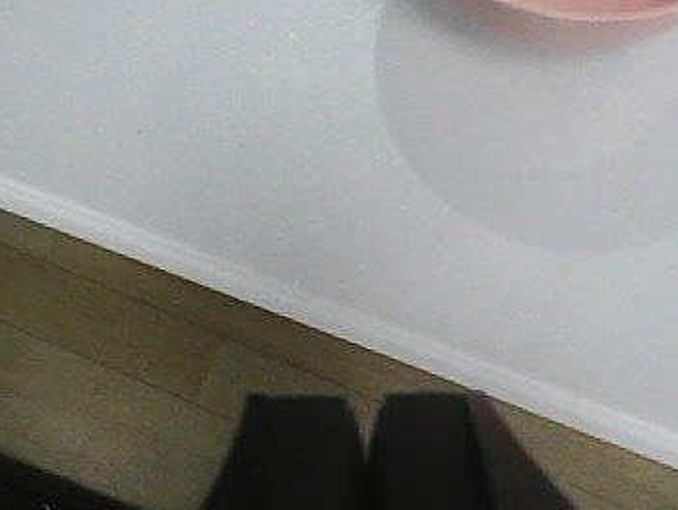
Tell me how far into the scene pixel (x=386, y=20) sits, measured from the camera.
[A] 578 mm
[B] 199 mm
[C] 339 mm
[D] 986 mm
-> [C] 339 mm
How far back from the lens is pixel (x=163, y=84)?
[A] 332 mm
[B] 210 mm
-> [A] 332 mm
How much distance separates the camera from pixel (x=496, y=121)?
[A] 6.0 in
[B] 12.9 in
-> [B] 12.9 in
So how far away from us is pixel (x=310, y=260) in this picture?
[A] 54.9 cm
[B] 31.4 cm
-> [B] 31.4 cm
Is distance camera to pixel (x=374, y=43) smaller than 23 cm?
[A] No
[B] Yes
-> [A] No
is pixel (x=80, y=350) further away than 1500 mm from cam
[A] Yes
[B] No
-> [B] No
